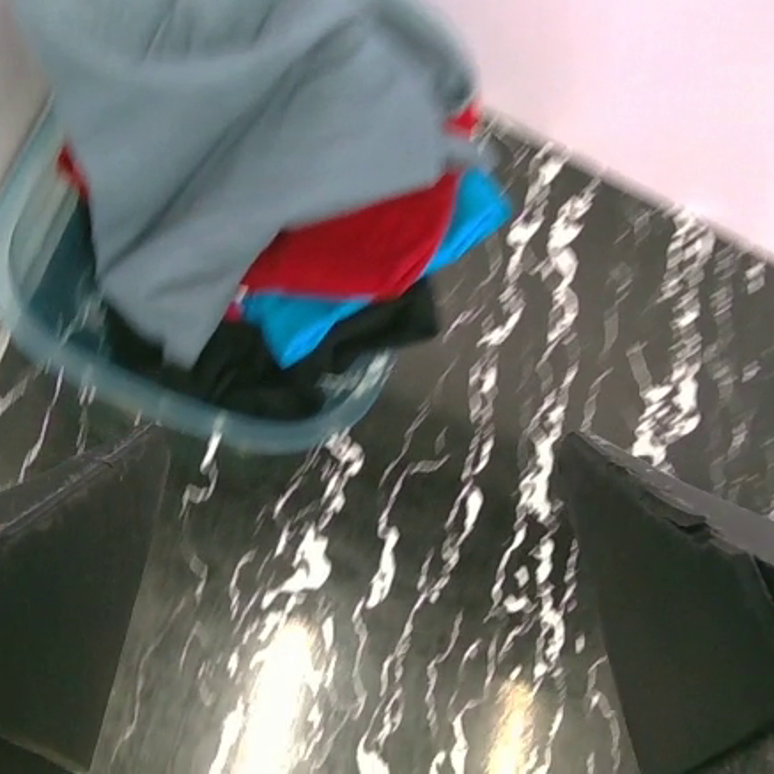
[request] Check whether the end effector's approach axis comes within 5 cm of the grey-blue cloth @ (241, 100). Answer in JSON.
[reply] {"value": false}
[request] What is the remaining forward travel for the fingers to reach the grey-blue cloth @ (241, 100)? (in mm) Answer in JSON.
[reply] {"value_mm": 262}
